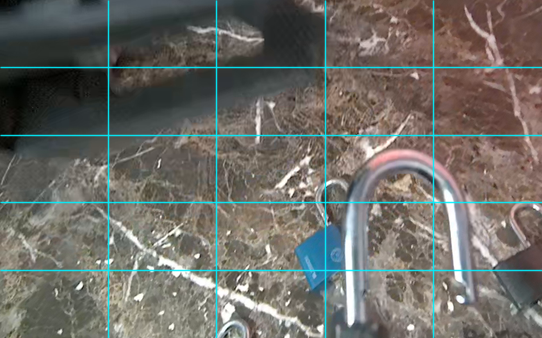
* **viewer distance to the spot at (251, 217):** 15 inches.
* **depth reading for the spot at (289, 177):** 15 inches.
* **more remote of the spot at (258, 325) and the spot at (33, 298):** The spot at (33, 298).
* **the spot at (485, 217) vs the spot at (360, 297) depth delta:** 8 inches.
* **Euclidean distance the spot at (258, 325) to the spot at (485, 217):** 7 inches.
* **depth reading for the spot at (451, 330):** 10 inches.
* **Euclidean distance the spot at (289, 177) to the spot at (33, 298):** 10 inches.
